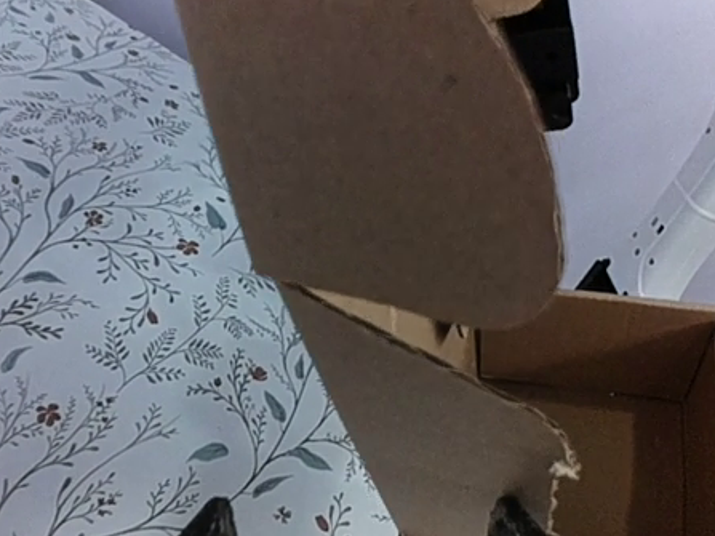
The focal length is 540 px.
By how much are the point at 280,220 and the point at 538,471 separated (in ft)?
0.21

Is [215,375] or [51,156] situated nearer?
[215,375]

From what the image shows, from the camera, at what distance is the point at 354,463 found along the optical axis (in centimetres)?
34.7

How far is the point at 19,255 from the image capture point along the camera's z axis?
1.010 feet

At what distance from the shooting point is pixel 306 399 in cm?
36.5

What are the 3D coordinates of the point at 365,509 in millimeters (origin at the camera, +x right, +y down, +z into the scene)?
(5, 153, 323)

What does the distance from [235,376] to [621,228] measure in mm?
524

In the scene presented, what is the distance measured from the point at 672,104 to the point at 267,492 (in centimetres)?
58.8

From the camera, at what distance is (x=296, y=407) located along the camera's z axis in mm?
355

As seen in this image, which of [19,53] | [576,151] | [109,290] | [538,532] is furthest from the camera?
[576,151]

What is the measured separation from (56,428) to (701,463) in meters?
0.30

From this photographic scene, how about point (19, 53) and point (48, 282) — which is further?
point (19, 53)

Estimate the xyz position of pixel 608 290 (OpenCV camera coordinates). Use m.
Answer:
(0.214, 0.020, 0.433)

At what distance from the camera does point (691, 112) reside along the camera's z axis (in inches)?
21.54

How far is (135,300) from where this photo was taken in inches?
13.44

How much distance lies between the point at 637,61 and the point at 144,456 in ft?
2.01

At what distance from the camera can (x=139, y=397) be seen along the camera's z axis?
0.29 metres

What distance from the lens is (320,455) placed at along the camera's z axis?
0.34 meters

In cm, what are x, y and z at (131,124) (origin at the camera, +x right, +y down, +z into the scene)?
(-21.0, -13.2, 46.6)

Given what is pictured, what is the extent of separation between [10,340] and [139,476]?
107 millimetres

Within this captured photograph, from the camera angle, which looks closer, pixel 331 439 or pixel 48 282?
pixel 48 282

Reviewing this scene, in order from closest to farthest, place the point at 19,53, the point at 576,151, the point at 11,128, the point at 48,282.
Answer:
the point at 48,282, the point at 11,128, the point at 19,53, the point at 576,151

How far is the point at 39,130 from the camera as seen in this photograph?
391 millimetres
